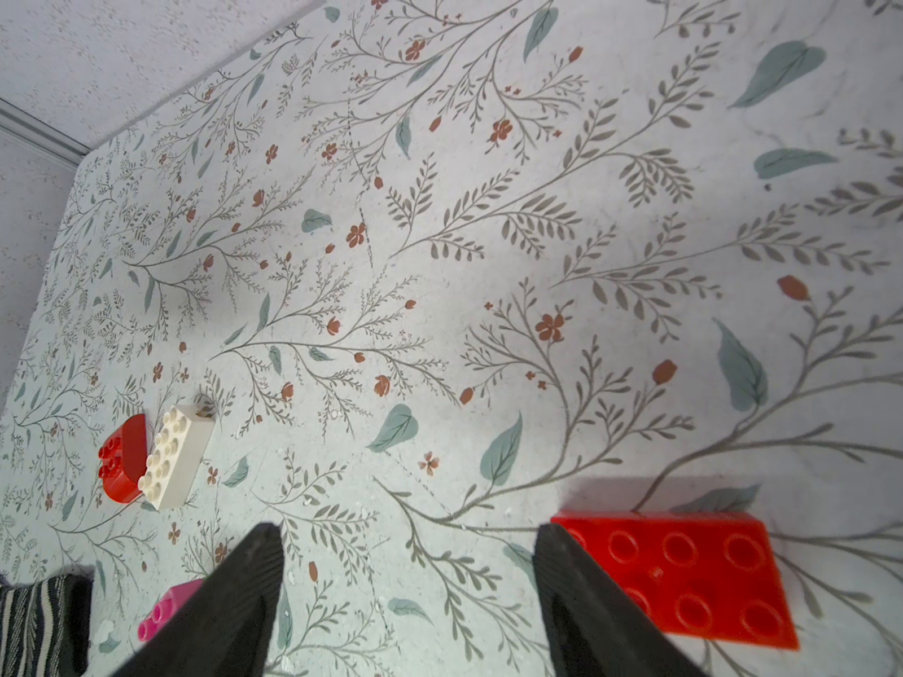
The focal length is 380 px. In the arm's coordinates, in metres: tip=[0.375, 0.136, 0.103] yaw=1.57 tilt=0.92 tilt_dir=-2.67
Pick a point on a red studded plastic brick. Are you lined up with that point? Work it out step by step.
Red studded plastic brick: at (123, 452)
Going straight down, the gripper lands at: (512, 513)
Offset right in the image: about -0.320 m
Offset up in the image: about 0.026 m
Image right, in the arm's axes = (cos(yaw), sin(yaw)) = (cos(1.57), sin(1.57)) = (0.001, 1.000)
Image up, in the arm's axes = (-sin(yaw), cos(yaw)) = (-1.000, 0.001)
Move = offset right * image right + offset up * image up = -0.320 * (0.001, 1.000) + 0.026 * (-1.000, 0.001) = (-0.026, -0.320) m
Target = tip + move = (0.375, 0.136) + (-0.026, -0.320) = (0.349, -0.184) m
Distance to move = sqrt((-0.026)^2 + (-0.320)^2) = 0.321 m
Lined up (within 0.02 m)? 0.321 >= 0.02, so no
